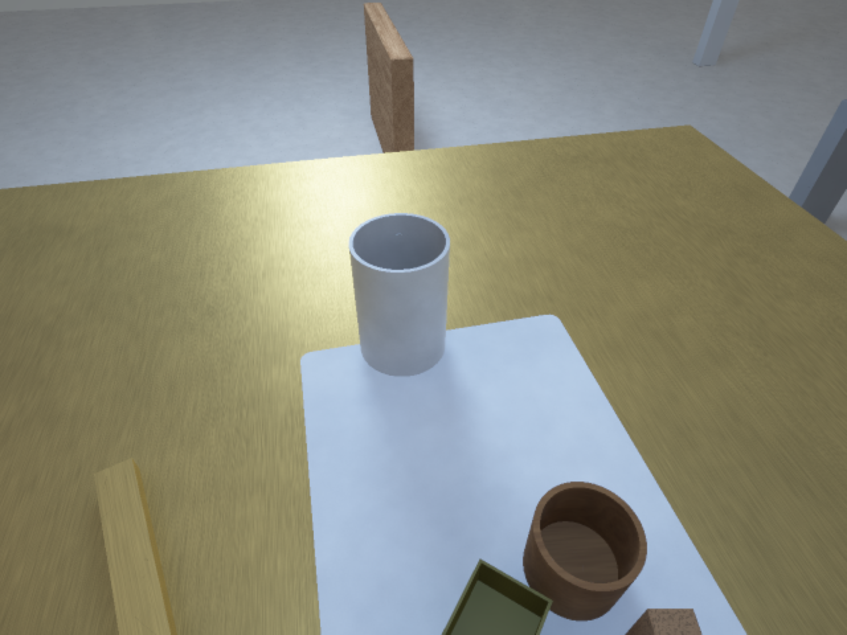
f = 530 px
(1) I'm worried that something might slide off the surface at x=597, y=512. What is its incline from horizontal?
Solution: 89°.
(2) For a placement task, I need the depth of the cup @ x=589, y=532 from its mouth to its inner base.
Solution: 1.7 in.
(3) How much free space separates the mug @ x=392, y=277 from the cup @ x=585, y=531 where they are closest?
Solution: 6.1 in.
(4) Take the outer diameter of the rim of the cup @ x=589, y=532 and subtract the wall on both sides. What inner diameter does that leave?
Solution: 2.2 in.
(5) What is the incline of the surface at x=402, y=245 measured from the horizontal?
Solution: 90°.
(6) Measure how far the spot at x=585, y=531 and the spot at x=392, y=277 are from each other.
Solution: 8.3 in.
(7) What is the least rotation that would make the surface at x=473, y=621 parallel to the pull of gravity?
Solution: 90°.
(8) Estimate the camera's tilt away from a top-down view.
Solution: 46°.
